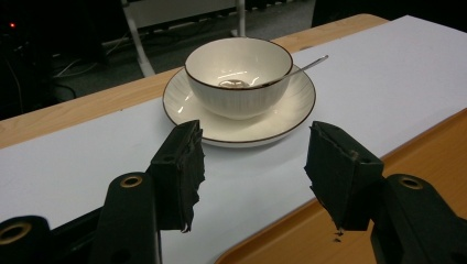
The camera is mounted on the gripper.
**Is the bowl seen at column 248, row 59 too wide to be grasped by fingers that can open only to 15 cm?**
Nope

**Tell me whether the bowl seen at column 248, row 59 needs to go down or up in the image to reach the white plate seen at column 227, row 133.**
down

